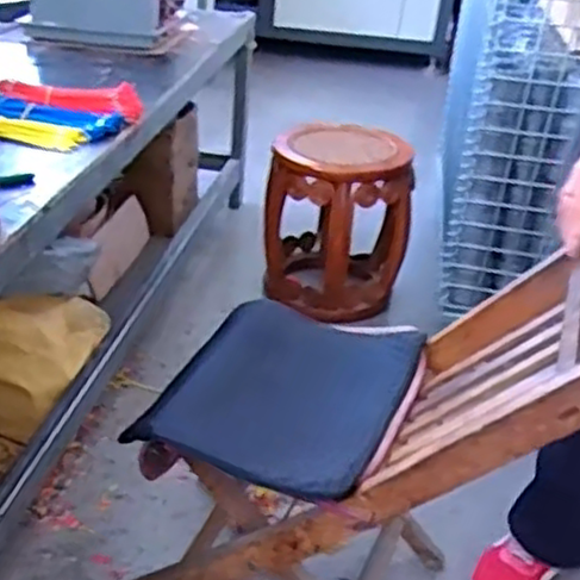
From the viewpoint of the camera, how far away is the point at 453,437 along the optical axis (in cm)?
88.9

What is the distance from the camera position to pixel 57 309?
1497 millimetres

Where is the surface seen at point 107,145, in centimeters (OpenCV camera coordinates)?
(-29.4, -23.2, 131.1)

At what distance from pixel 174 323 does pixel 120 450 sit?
1.441 feet

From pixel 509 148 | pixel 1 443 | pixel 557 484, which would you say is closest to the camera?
pixel 557 484

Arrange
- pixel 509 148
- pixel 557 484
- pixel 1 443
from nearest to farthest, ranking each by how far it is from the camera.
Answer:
1. pixel 557 484
2. pixel 1 443
3. pixel 509 148

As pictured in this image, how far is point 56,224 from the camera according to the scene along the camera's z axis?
114.8 cm

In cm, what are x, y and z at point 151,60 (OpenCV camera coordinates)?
(-29.7, -49.1, 175.5)

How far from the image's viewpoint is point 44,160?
126.3 centimetres

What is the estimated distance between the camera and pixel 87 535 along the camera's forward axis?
4.306ft

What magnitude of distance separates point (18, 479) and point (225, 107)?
130.4 cm

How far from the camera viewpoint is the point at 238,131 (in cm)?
226.6

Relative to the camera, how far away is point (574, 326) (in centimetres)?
91.7

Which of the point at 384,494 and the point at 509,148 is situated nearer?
the point at 384,494

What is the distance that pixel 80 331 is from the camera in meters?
1.48

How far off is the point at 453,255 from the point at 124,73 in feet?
2.53

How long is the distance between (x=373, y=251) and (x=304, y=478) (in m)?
1.17

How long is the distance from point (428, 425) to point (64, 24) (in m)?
1.19

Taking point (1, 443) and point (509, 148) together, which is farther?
point (509, 148)

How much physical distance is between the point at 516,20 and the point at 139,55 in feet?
2.45

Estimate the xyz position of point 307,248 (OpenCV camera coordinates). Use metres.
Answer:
(0.040, -0.104, 2.097)

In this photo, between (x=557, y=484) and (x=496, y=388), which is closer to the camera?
(x=496, y=388)

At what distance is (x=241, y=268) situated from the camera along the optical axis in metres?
2.41
